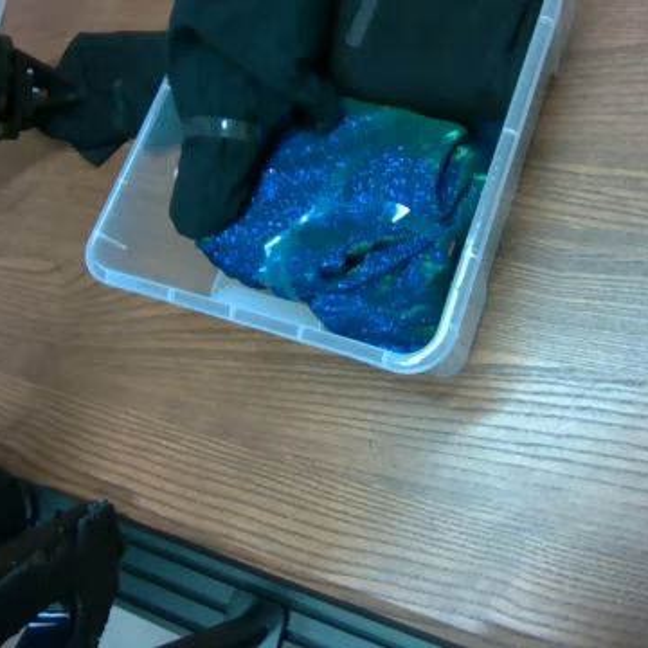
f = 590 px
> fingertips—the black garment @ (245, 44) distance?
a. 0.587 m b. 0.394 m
b
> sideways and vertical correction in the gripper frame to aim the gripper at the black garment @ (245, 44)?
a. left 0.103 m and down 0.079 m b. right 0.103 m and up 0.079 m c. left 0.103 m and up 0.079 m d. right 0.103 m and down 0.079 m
c
